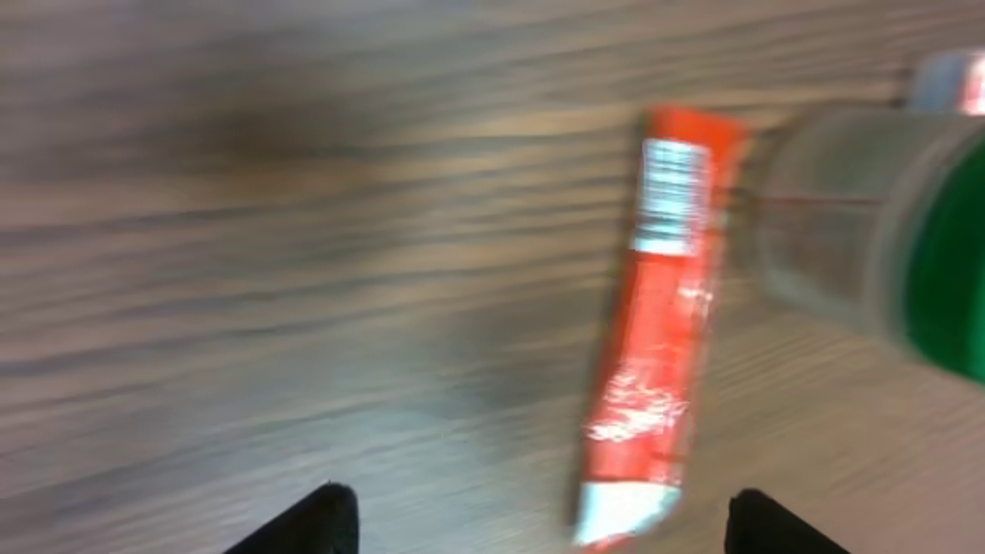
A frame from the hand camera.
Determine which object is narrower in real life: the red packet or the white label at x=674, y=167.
white label

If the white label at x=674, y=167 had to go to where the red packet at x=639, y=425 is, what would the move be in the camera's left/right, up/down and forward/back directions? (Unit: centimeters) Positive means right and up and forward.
[-0.7, -8.2, 2.0]

